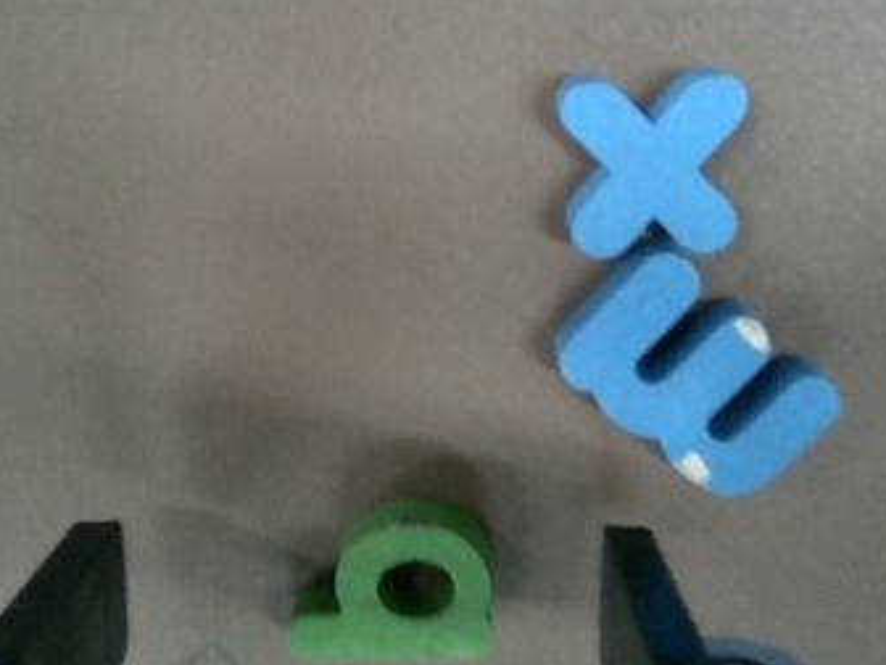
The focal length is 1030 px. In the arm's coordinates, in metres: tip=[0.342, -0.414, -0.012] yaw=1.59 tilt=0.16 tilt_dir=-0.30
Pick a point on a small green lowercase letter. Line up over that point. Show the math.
Small green lowercase letter: pixel (402, 587)
Where the gripper would land: (361, 601)
Offset right in the picture ≈ 0.007 m
Offset up in the picture ≈ 0.003 m
Picture right, in the arm's axes = (cos(yaw), sin(yaw)) = (cos(1.59), sin(1.59)) = (-0.019, 1.000)
Picture up, in the arm's axes = (-sin(yaw), cos(yaw)) = (-1.000, -0.019)
Move = offset right · picture right + offset up · picture up = 0.007 · (-0.019, 1.000) + 0.003 · (-1.000, -0.019) = (-0.003, 0.007) m
New position = tip + move = (0.342, -0.414) + (-0.003, 0.007) = (0.339, -0.407) m
Length of the move = √((-0.003)² + 0.007²) = 0.008 m
Lined up to begin with (within 0.02 m)? 0.008 < 0.02, so yes
